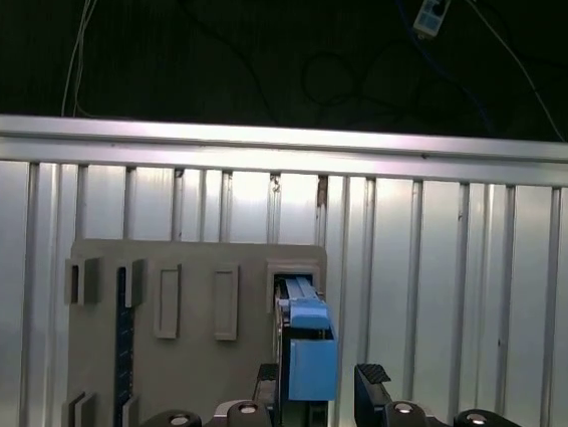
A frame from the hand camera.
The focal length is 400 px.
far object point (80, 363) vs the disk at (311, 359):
Point (80, 363).
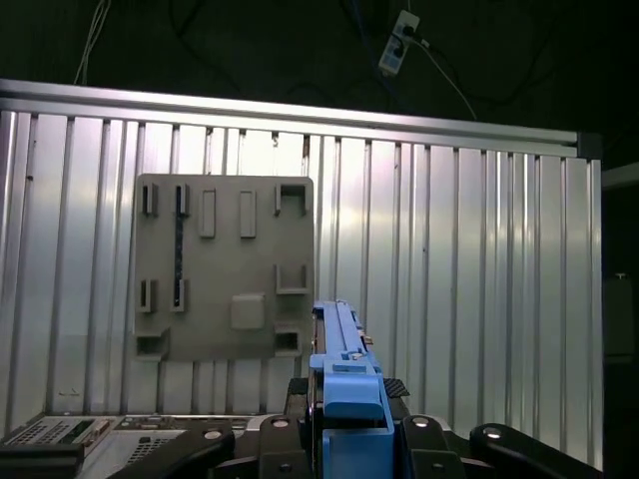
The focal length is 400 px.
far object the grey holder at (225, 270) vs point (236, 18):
Point (236, 18).
